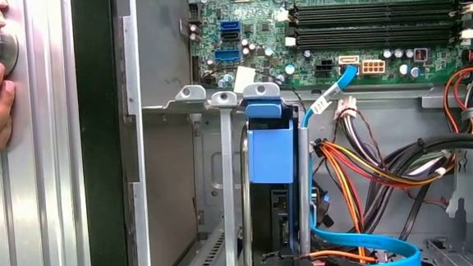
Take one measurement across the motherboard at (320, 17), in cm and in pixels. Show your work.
Physical span: about 23.7 cm
Edges: (189, 17), (472, 17)
Span in the image = 472 - 189 = 283 px
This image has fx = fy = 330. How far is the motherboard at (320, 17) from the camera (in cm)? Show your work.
Depth = focal length * physical span / span in the image = 330 * 23.7 / 283 = 27.6 cm
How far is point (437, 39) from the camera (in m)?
0.272
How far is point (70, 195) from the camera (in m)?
0.345
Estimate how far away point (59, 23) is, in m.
0.328
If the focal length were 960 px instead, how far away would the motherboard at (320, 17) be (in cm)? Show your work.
Depth = focal length * physical span / span in the image = 960 * 23.7 / 283 = 80.4 cm
